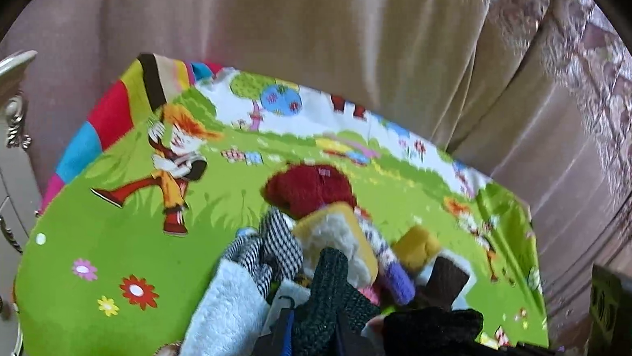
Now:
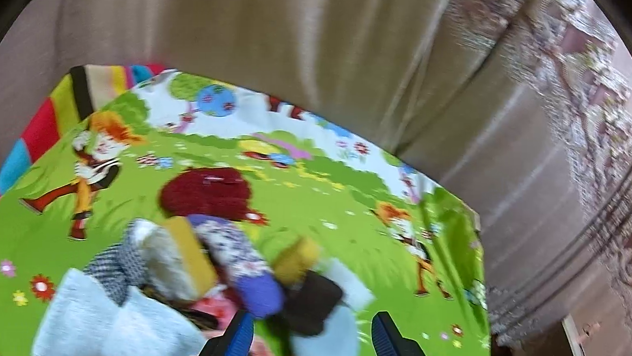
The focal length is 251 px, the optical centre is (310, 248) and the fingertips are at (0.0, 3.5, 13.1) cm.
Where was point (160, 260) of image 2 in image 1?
[336, 247]
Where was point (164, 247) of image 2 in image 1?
[343, 233]
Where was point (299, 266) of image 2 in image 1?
[427, 253]
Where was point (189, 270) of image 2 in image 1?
[363, 257]
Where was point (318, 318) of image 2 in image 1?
[451, 299]
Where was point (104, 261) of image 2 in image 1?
[249, 253]
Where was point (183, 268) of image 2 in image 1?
[358, 254]
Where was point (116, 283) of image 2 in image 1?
[264, 278]
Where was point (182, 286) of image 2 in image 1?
[357, 274]
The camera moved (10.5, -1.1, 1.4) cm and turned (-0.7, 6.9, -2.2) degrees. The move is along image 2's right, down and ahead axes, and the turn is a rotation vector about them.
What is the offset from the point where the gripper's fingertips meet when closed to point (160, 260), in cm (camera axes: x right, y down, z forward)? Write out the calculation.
In image 1: (336, 247)
Lens distortion: too large to triangulate
Depth by eye: about 15.8 cm
Right of the camera: about -10.9 cm
Down from the camera: about 0.9 cm
From the fingertips = (right, down, depth) - fingertips = (-10.9, 0.9, 15.8) - (0.0, 3.5, 13.1) = (-10.9, -2.6, 2.7) cm
If I closed now, would that point be between the fingertips? no
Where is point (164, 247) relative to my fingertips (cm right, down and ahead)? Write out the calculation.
In image 1: (343, 233)
Lens distortion: too large to triangulate
Depth by eye: about 15.5 cm
Right of the camera: about -10.3 cm
Down from the camera: about -0.1 cm
From the fingertips = (right, down, depth) - fingertips = (-10.3, -0.1, 15.5) - (0.0, 3.5, 13.1) = (-10.3, -3.6, 2.4) cm
If I closed now, would that point be between the fingertips? no
